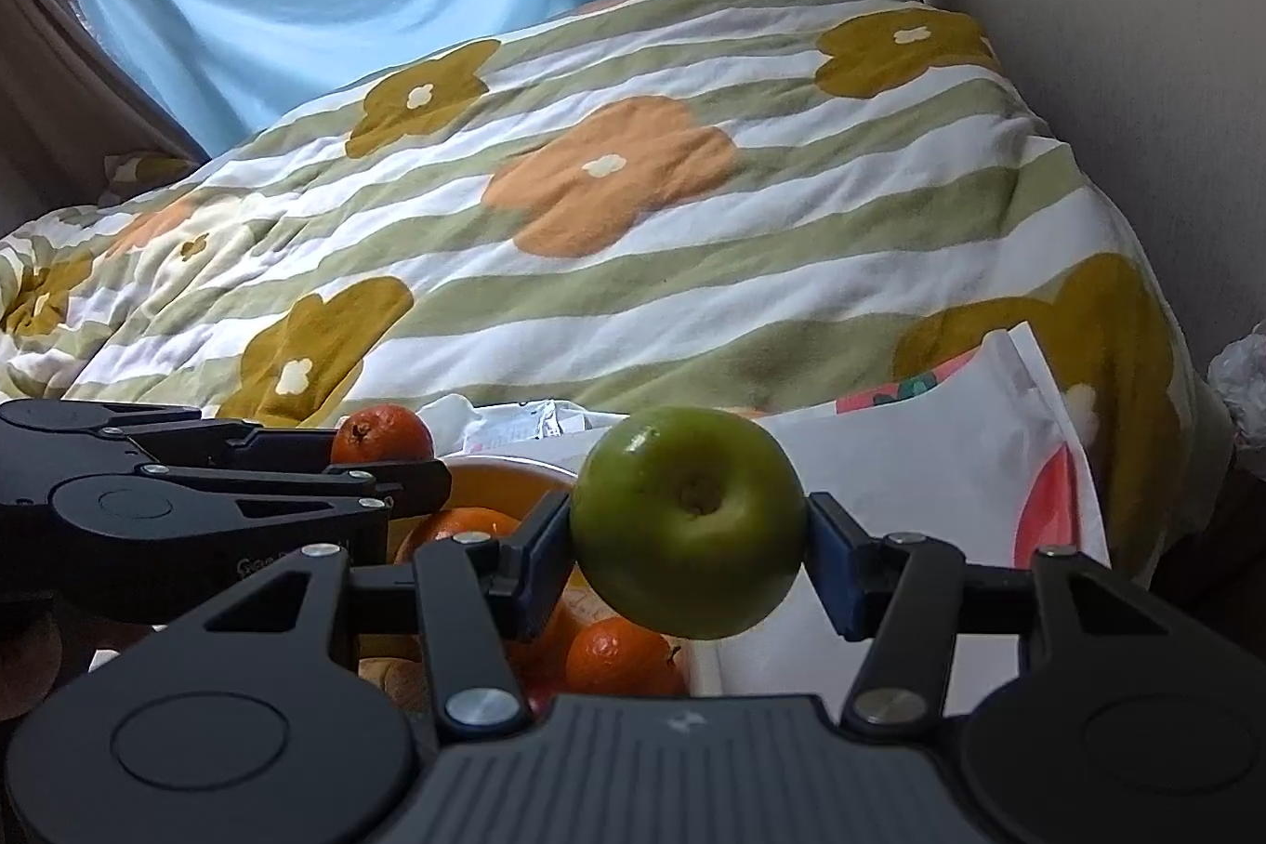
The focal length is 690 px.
**Question:** Is the strip of image to the left of the white printed cloth seen at (933, 479) narrower than the strip to its right?
**Answer:** no

**Question:** To drop the white printed cloth seen at (933, 479) out of the shot soonest, which way should the camera pan, right or left?
**Answer:** left

